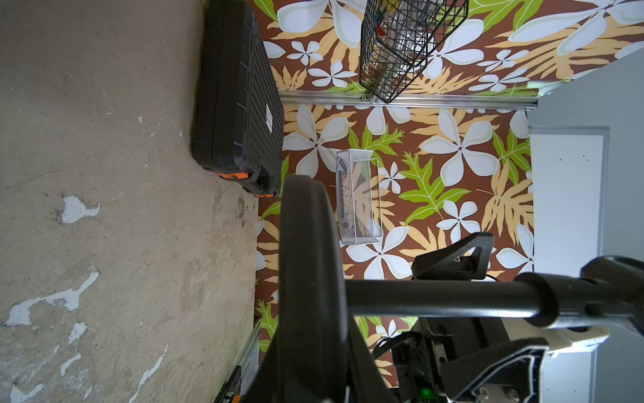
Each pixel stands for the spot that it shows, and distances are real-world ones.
- the spot at (138, 323) ↔ the spot at (172, 329) distance: 0.07 m
- the spot at (147, 223) ↔ the spot at (79, 230) distance: 0.07 m
- the spot at (248, 86) ↔ the spot at (393, 192) distance: 0.58 m
- camera range to the spot at (393, 192): 0.79 m
- the spot at (548, 64) camera range: 0.59 m
